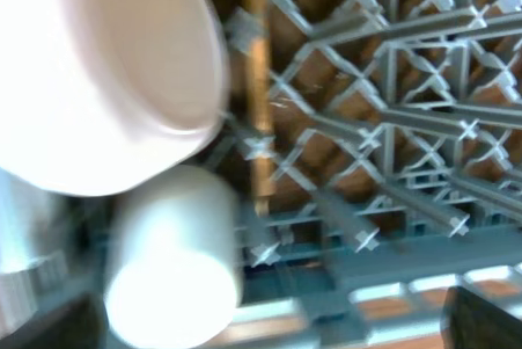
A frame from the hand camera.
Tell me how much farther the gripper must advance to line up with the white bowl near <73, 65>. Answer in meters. 0.048m
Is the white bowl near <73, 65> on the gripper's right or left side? left
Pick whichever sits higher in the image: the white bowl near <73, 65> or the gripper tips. the white bowl near <73, 65>
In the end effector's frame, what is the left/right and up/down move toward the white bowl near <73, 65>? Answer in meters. 0.060m to the left and 0.056m up
